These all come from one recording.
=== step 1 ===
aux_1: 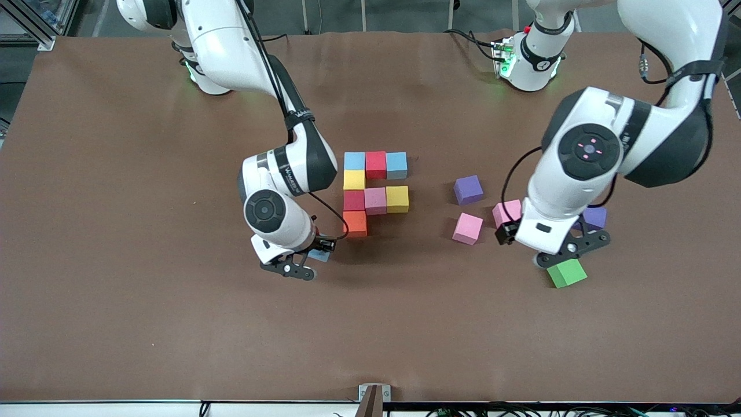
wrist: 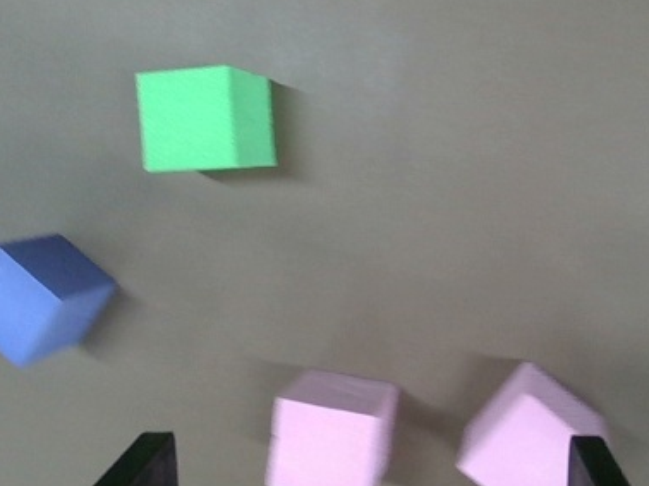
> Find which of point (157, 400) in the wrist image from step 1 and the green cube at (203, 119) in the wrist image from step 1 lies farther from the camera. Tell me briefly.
Looks like point (157, 400) in the wrist image from step 1.
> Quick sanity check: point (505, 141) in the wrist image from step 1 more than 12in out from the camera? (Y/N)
Y
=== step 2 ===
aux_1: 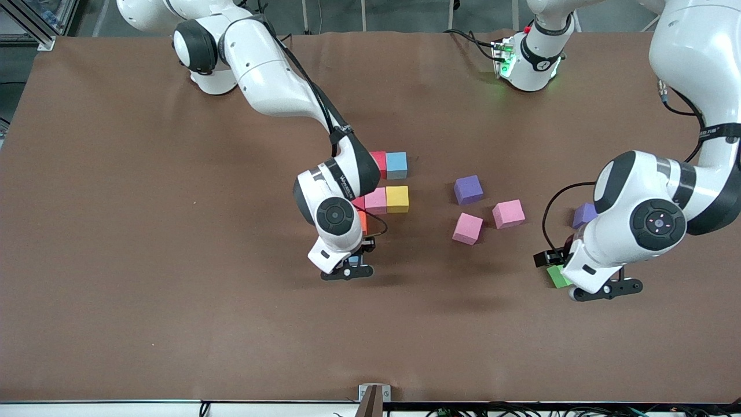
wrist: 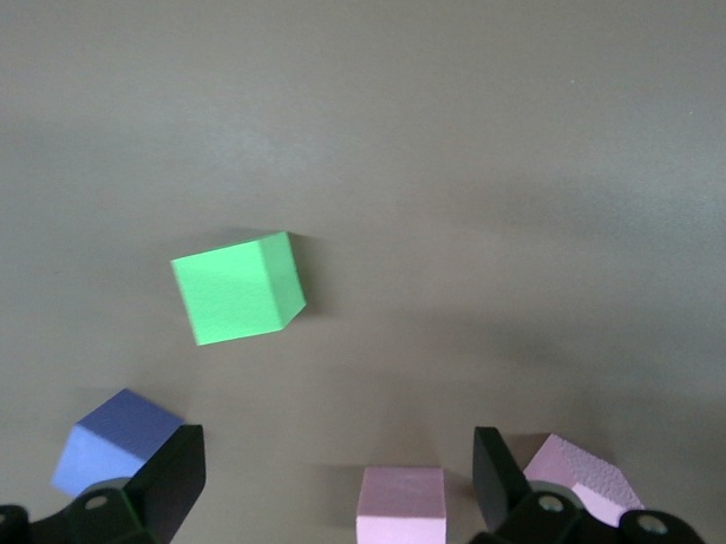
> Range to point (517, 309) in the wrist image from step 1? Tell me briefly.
Around 16.8in.
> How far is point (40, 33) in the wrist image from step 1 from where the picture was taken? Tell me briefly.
19.9in, roughly.
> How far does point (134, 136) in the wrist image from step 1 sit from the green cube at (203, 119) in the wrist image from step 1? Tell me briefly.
That's roughly 4.2in.
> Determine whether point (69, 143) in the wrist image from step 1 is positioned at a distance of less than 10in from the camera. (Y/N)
N
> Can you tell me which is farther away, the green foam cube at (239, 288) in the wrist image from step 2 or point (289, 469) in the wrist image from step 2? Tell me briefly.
It's point (289, 469) in the wrist image from step 2.
